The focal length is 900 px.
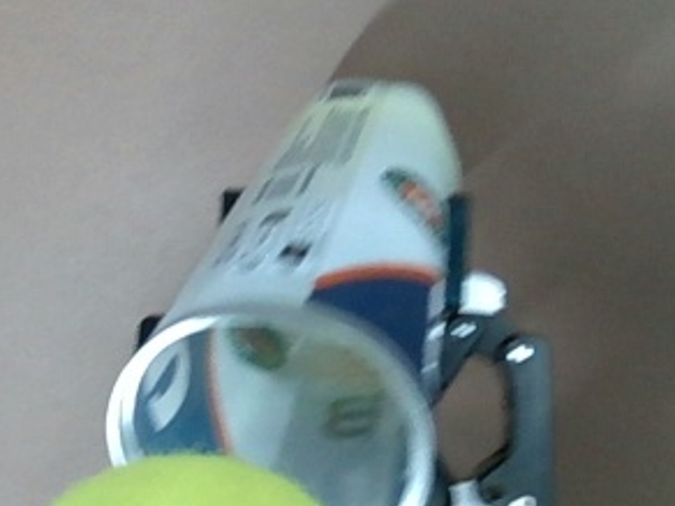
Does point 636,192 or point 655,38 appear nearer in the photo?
point 655,38

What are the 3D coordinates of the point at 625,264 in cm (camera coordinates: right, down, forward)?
(12.4, 0.5, 40.2)

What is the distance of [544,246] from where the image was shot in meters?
0.40

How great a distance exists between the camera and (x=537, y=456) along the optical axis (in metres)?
0.27

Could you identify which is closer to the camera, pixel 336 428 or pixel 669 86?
pixel 336 428

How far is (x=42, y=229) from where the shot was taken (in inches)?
17.00

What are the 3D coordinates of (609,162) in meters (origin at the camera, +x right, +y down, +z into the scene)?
(0.111, -0.037, 0.383)

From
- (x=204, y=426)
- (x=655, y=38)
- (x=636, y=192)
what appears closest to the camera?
(x=204, y=426)

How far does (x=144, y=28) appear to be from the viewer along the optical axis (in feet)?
1.25

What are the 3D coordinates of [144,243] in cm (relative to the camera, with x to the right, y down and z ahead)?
(-9.4, -0.4, 42.8)

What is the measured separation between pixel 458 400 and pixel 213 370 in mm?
228

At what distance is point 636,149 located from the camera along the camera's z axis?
1.245 feet

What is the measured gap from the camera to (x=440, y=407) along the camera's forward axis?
43.6 centimetres

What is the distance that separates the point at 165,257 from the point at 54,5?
0.13 metres

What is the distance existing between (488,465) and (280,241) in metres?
0.10

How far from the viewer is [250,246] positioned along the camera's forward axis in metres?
0.23

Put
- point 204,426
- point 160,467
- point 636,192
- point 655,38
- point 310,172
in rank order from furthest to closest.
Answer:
point 636,192 > point 655,38 > point 310,172 > point 204,426 > point 160,467

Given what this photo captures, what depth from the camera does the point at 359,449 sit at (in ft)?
0.74

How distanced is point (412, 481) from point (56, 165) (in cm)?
27.0

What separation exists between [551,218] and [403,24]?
0.344 ft

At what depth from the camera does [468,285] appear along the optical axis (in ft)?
0.92

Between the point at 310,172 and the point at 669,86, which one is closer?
the point at 310,172

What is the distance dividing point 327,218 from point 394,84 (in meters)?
0.16
